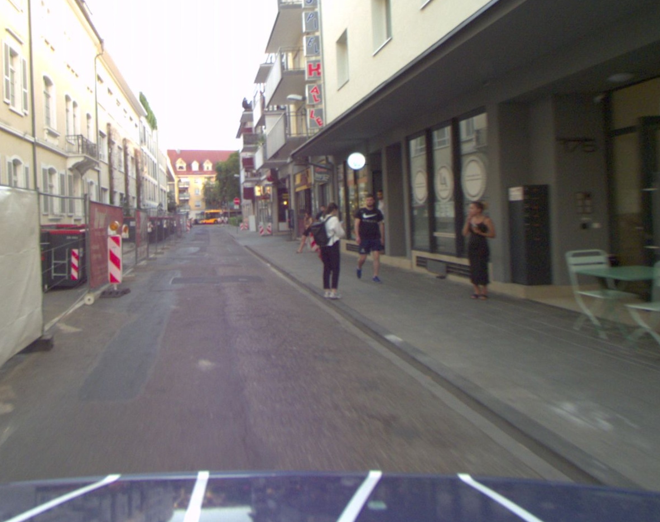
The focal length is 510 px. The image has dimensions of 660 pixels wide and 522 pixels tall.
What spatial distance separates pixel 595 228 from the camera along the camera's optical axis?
8.79 meters

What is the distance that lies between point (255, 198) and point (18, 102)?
31.8 metres

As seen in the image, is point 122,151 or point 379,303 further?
point 122,151

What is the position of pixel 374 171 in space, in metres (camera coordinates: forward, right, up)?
(15.24, 1.09, 2.61)

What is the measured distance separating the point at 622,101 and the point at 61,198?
20.7 m

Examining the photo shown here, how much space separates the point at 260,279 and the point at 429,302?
18.2 ft

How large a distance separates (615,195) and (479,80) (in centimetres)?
259

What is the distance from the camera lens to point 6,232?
4.46 metres

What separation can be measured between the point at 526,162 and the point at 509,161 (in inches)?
11.1

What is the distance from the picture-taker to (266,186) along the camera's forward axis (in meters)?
41.3

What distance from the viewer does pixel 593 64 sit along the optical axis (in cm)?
688

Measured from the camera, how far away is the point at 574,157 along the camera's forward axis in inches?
338

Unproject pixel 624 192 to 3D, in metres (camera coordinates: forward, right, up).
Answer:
(8.91, 4.20, 1.07)

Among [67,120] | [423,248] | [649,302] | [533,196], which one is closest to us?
[649,302]

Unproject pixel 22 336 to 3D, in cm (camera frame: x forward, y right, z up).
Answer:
(485, -327, -84)

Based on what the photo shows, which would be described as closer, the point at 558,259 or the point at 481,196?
the point at 558,259

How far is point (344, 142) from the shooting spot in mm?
14652

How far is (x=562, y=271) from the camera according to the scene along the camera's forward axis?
344 inches

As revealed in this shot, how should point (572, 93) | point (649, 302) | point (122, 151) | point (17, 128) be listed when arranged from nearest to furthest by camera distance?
1. point (649, 302)
2. point (572, 93)
3. point (17, 128)
4. point (122, 151)

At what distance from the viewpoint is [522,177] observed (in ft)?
29.6

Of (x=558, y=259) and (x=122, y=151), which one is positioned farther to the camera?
(x=122, y=151)

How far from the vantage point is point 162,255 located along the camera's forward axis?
22.2m

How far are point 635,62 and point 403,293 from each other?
5337 mm
